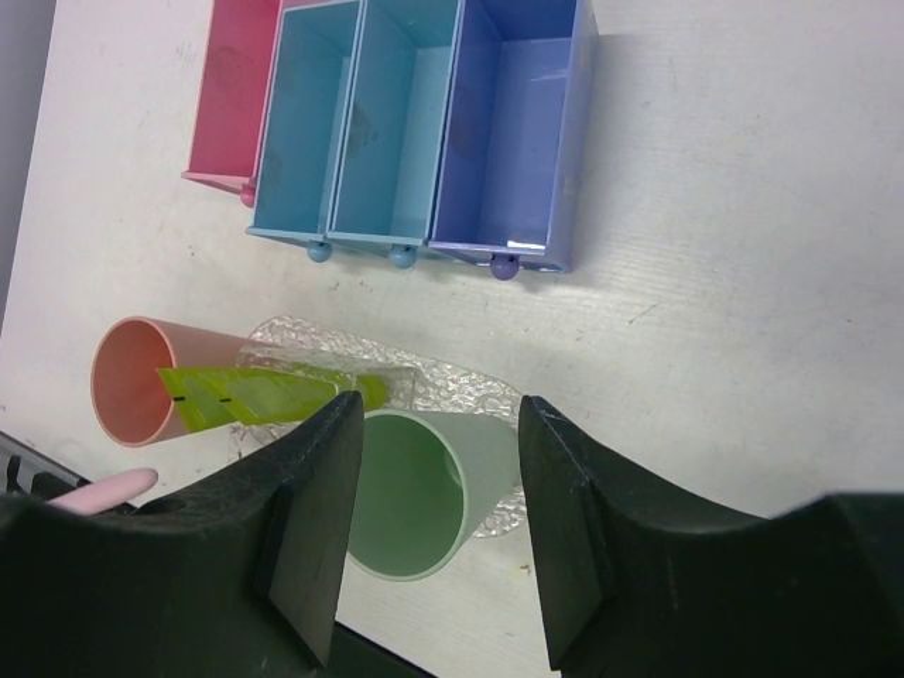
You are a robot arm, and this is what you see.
Q: What direction, left or right, puts the gripper in line with the pink cup at (136,413)?
a. right
b. left
A: b. left
